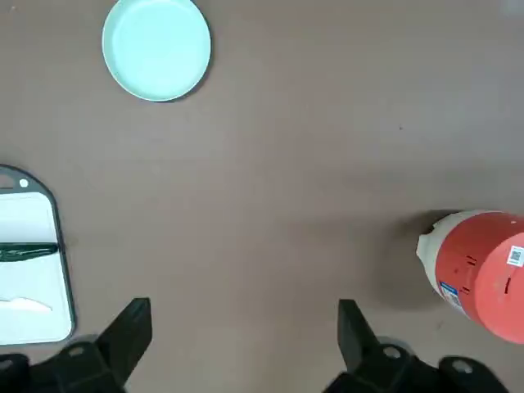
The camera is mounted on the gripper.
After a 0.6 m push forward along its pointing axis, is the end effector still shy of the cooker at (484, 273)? nope
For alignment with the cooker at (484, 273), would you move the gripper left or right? Right, that's it.
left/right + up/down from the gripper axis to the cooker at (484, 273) It's 0.303 m right and 0.082 m down.
